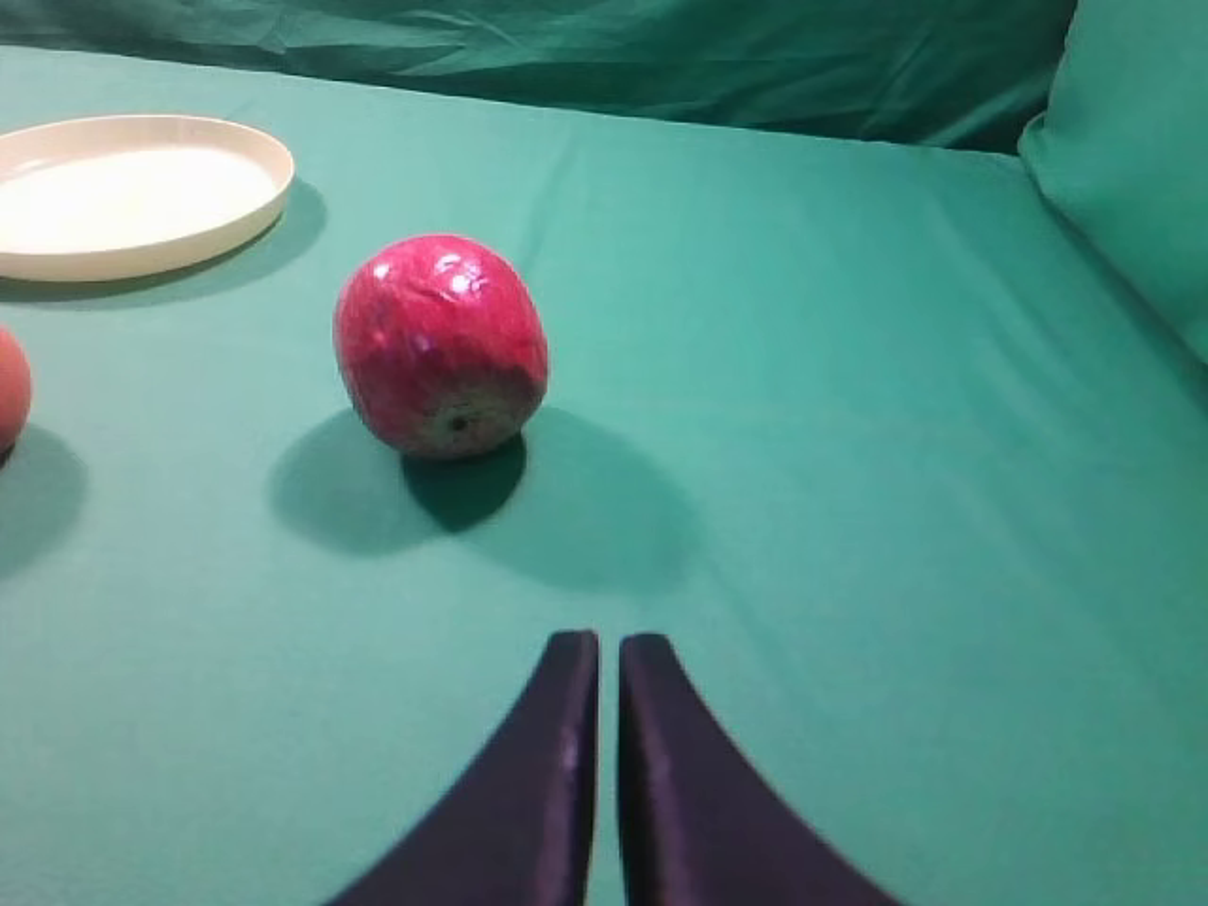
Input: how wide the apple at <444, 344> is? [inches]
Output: 2.8
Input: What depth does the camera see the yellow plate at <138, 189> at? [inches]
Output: 21.1
